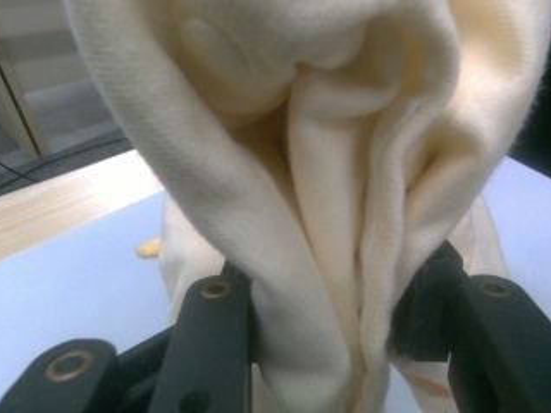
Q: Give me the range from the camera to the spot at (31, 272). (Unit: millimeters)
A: 289 mm.
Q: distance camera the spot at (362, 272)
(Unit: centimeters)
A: 6.8 cm.
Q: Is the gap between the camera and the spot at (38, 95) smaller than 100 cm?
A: Nope.
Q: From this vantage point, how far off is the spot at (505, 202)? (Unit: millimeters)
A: 391 mm.
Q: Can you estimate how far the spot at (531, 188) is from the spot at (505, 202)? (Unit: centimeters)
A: 5.3 cm.
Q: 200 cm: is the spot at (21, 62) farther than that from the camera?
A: Nope.
